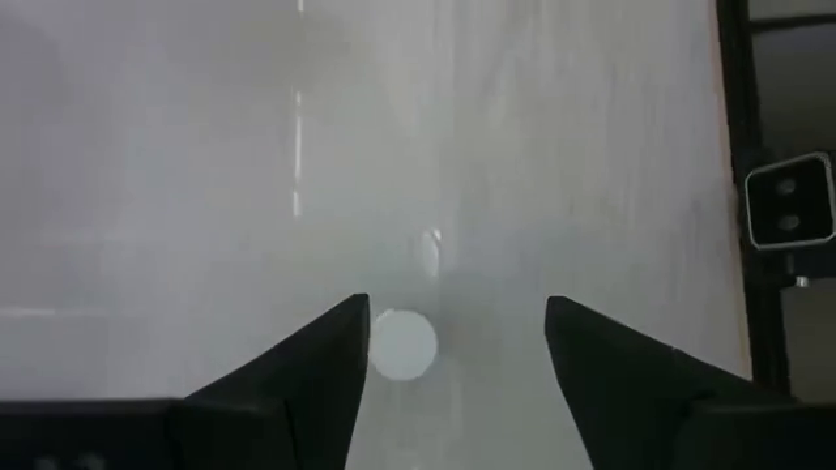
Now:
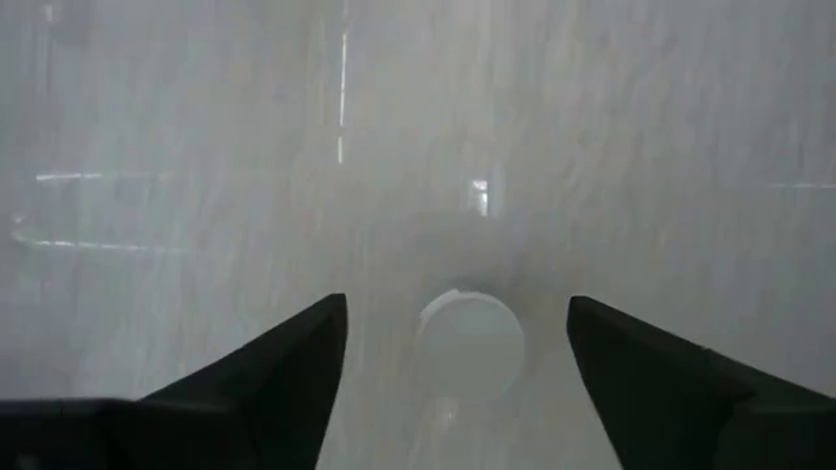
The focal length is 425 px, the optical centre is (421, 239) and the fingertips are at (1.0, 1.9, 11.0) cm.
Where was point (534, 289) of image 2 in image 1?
[458, 314]
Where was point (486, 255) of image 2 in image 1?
[421, 287]
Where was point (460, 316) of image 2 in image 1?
[398, 327]
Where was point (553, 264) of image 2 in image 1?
[470, 294]
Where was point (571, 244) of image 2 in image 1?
[490, 279]
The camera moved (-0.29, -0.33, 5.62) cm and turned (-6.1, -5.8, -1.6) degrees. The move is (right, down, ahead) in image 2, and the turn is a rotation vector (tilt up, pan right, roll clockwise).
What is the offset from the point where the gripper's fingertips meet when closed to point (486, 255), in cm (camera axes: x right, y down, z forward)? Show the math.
In image 1: (421, 287)
Lens distortion: small
Without the rotation = (421, 287) rotated by (6.1, 5.8, 1.6) degrees = (463, 242)
Parallax in x = 463 − 486 = -23 px
Pixels from centre = 463 − 421 = 42 px
Depth = (focal length × move right − pixels from centre × move ahead) ÷ parallax = (425 × (-0.29) − 42 × 5.62) ÷ (-23) = (-123.25 − 236.04) ÷ (-23) = -359.29 ÷ (-23) = 15.6 cm
Right of the camera = (x − centre x) × depth ÷ focal length = (486 − 421) × 15.6 ÷ 425 = 2.4 cm
Down from the camera = (y − centre y) × depth ÷ focal length = (255 − 239) × 15.6 ÷ 425 = 0.6 cm
Offset = (right, down, depth) − fingertips = (2.4, 0.6, 15.6) − (1.0, 1.9, 11.0) = (1.4, -1.3, 4.6) cm
Would closing now pinch that exact spot? no
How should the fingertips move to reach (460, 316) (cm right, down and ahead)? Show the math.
In image 1: (398, 327)
Lens distortion: small
Without the rotation = (398, 327) rotated by (6.1, 5.8, 1.6) degrees = (439, 281)
Parallax in y = 281 − 316 = -35 px
Pixels from centre = 281 − 239 = 42 px
Depth = (focal length × move down − pixels from centre × move ahead) ÷ parallax = (425 × (-0.33) − 42 × 5.62) ÷ (-35) = (-140.25 − 236.04) ÷ (-35) = -376.29 ÷ (-35) = 10.8 cm
Right of the camera = (x − centre x) × depth ÷ focal length = (460 − 421) × 10.8 ÷ 425 = 1.0 cm
Down from the camera = (y − centre y) × depth ÷ focal length = (316 − 239) × 10.8 ÷ 425 = 2.0 cm
Offset = (right, down, depth) − fingertips = (1.0, 2.0, 10.8) − (1.0, 1.9, 11.0) = (0.0, 0.1, -0.2) cm
Would closing now pinch that exact spot? yes
